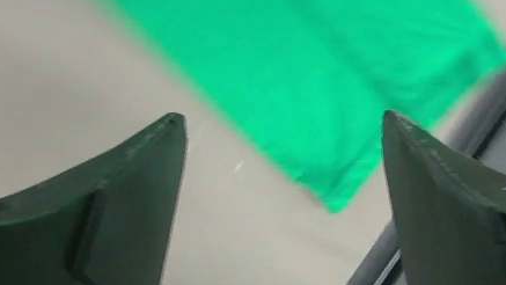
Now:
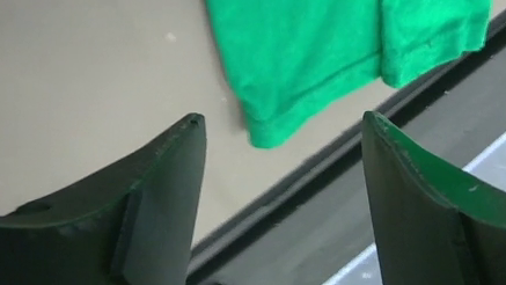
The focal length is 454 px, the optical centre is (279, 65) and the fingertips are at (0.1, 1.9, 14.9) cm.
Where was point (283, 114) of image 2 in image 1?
[337, 186]
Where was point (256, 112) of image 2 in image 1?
[312, 192]
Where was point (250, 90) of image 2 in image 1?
[303, 179]
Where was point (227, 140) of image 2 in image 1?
[314, 214]
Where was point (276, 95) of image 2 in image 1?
[328, 174]
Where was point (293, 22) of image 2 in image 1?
[312, 125]
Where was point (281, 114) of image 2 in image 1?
[335, 186]
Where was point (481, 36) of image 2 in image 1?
[502, 54]
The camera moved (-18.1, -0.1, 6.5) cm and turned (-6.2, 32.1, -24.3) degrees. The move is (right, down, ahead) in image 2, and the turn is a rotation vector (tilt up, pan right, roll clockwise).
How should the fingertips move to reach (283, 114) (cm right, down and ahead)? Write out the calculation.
Same point in image 1: (337, 186)
Lens distortion: small
With the camera's turn undone = (337, 186) rotated by (6.2, -32.1, 24.3) degrees = (26, 102)
Shift in x = 26 - 283 = -257 px
Pixels from centre = 26 - 279 = -253 px
Depth = (focal length * move right - pixels from centre * move ahead) / shift = (454 * (-18.1) - (-253) * 6.5) / (-257) = (-8217.4 - (-1644.5)) / (-257) = -6572.9 / (-257) = 25.6 cm
Right of the camera = (x - centre x) * depth / focal length = (283 - 279) * 25.6 / 454 = 0.2 cm
Down from the camera = (y - centre y) * depth / focal length = (114 - 65) * 25.6 / 454 = 2.8 cm
From the fingertips = (right, down, depth) - fingertips = (0.2, 2.8, 25.6) - (0.1, 1.9, 14.9) = (0.1, 0.9, 10.7) cm
Between the fingers? no
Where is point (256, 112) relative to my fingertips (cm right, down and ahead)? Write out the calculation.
Same point in image 1: (312, 192)
Lens distortion: small
With the camera's turn undone = (312, 192) rotated by (6.2, -32.1, 24.3) degrees = (-7, 100)
Shift in x = -7 - 256 = -263 px
Pixels from centre = -7 - 279 = -286 px
Depth = (focal length * move right - pixels from centre * move ahead) / shift = (454 * (-18.1) - (-286) * 6.5) / (-263) = (-8217.4 - (-1859)) / (-263) = -6358.4 / (-263) = 24.2 cm
Right of the camera = (x - centre x) * depth / focal length = (256 - 279) * 24.2 / 454 = -1.2 cm
Down from the camera = (y - centre y) * depth / focal length = (112 - 65) * 24.2 / 454 = 2.5 cm
From the fingertips = (right, down, depth) - fingertips = (-1.2, 2.5, 24.2) - (0.1, 1.9, 14.9) = (-1.3, 0.6, 9.3) cm
Between the fingers? no
